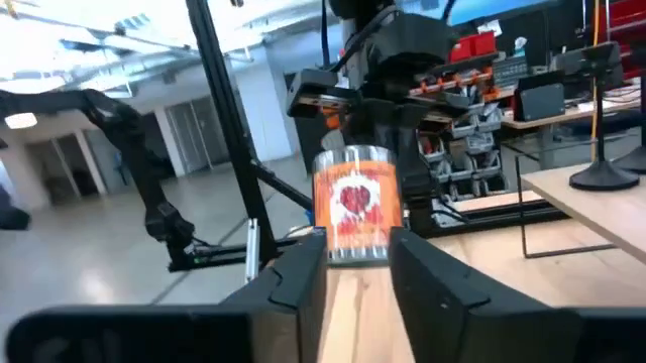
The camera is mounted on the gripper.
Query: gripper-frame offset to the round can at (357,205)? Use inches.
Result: Right 0.5 in, down 1.7 in, forward 5.0 in.
